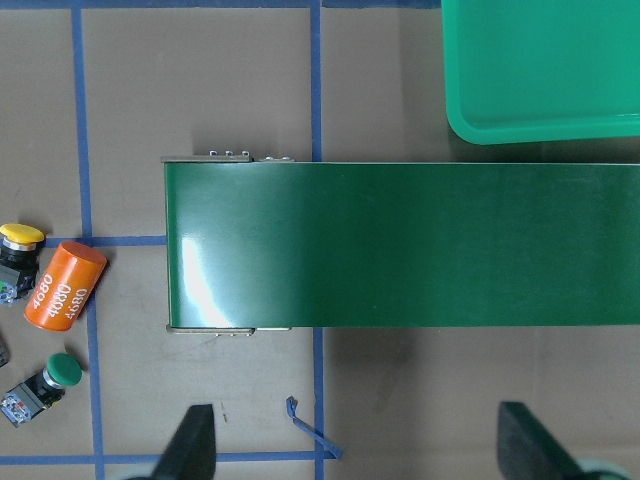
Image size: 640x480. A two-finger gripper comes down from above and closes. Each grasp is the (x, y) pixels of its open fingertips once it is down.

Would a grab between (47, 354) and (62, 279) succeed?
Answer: No

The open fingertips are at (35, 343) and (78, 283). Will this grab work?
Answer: No

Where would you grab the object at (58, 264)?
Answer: [[44, 260], [104, 302]]

